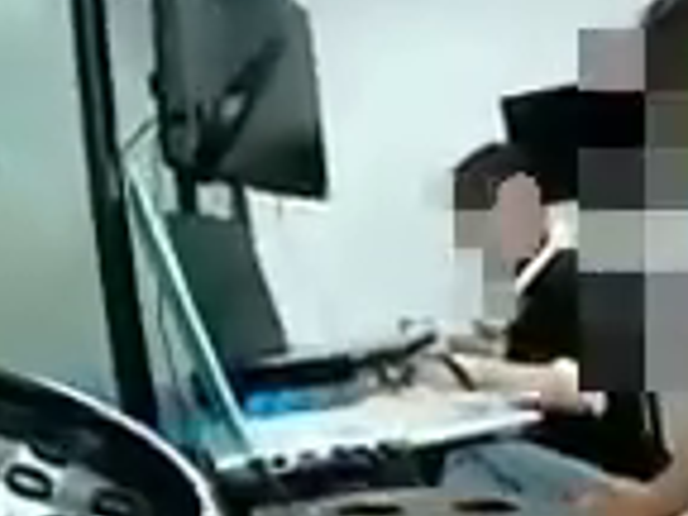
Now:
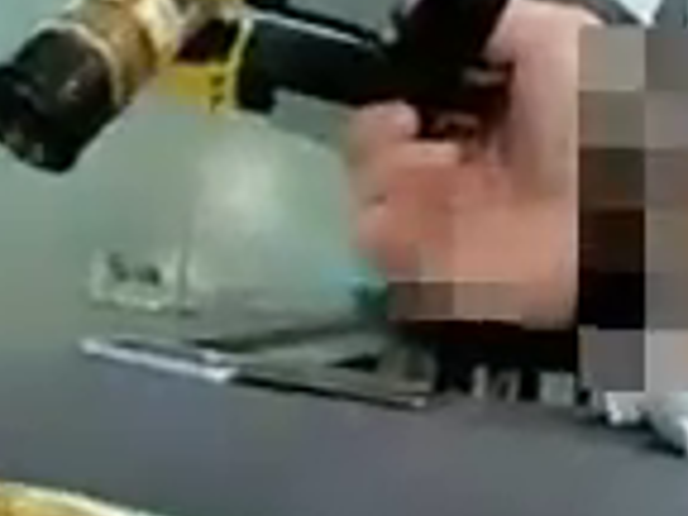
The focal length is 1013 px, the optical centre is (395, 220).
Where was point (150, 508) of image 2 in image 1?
out of view
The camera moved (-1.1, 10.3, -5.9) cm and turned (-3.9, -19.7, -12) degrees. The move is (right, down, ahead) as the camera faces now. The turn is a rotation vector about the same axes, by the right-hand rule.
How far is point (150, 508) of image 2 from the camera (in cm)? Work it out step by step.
Match in image 1: out of view, so can't triangulate
Estimated depth ≈ 40.4 cm
